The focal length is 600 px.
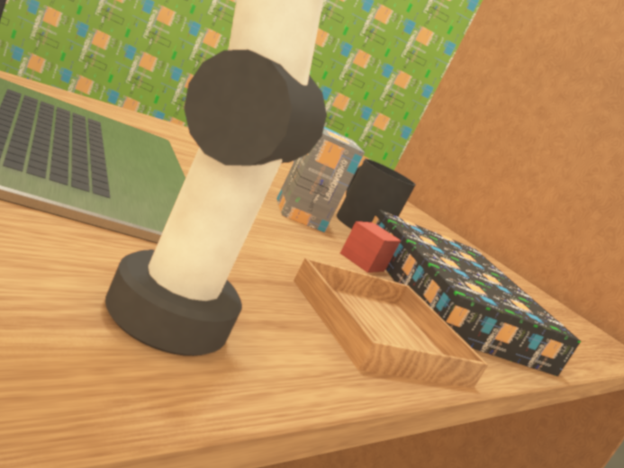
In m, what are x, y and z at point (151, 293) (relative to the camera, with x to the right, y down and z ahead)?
(-0.102, 0.038, 0.389)

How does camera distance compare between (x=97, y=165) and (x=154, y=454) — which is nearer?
(x=154, y=454)

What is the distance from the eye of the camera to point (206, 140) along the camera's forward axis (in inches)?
14.46

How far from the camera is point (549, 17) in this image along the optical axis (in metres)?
1.26

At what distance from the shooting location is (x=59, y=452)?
28.6cm

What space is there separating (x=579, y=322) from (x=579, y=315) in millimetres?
65

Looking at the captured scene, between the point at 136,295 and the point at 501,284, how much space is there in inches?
21.54

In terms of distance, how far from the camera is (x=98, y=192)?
0.57 m

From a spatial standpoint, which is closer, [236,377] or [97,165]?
[236,377]

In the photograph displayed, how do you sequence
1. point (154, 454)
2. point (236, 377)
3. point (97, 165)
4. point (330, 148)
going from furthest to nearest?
point (330, 148)
point (97, 165)
point (236, 377)
point (154, 454)

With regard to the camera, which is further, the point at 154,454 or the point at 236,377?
the point at 236,377

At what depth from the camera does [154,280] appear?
1.333 ft

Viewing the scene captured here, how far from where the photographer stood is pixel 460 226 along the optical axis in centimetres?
134.6

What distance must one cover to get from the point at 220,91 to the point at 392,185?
577mm

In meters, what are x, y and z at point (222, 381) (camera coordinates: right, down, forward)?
(-0.059, 0.097, 0.399)

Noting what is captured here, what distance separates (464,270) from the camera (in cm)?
77.4

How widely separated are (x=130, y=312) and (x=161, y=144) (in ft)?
1.58

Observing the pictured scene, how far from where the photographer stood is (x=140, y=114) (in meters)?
0.99

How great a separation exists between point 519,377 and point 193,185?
0.45 metres

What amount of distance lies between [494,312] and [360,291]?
152 mm

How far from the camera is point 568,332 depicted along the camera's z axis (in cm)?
72.4

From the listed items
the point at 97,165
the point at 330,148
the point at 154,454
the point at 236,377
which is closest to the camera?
the point at 154,454

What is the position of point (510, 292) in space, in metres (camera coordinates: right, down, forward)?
(0.261, 0.076, 0.784)
